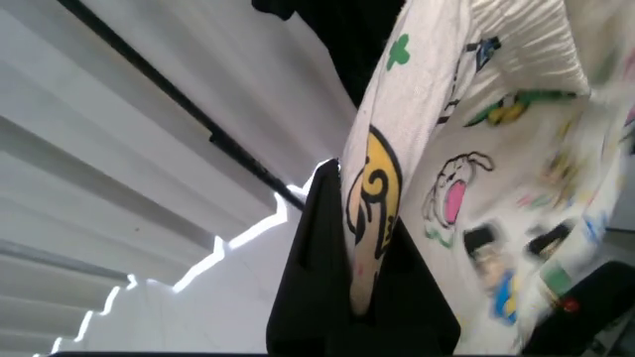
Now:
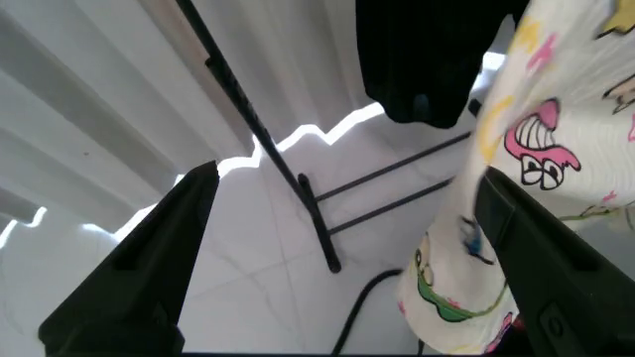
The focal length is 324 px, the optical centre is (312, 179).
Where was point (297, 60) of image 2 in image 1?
[294, 108]
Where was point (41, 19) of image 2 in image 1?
[78, 138]
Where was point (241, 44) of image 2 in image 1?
[241, 108]
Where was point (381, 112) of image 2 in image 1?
hidden
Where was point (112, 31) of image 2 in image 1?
[133, 130]
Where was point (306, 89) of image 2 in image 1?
[309, 130]
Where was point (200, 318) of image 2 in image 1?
out of view
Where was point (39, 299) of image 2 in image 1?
out of view
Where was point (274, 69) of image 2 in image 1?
[276, 121]
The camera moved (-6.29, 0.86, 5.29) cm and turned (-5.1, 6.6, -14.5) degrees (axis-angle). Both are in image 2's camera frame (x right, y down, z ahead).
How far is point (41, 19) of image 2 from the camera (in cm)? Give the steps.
Same point in image 1: (78, 138)
Lens distortion: small
Without the rotation = (78, 138) rotated by (5.1, -6.6, 14.5) degrees = (34, 33)
Parallax in y = 33 - 19 = 14 px
Pixels from centre = 33 - 179 = -146 px
Depth = (focal length · move down - pixels from centre · move ahead) / parallax = (324 · 0.86 - (-146) · 5.29) / 14 = (278.64 - (-772.34)) / 14 = 1050.98 / 14 = 75.1 cm
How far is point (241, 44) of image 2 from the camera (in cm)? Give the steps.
Same point in image 1: (241, 108)
Lens distortion: small
Without the rotation = (241, 108) rotated by (5.1, -6.6, 14.5) degrees = (224, 53)
Parallax in x = 224 - 241 = -17 px
Pixels from centre = 224 - 312 = -88 px
Depth = (focal length · move right - pixels from centre · move ahead) / parallax = (324 · (-6.29) - (-88) · 5.29) / (-17) = (-2037.96 - (-465.52)) / (-17) = -1572.44 / (-17) = 92.5 cm
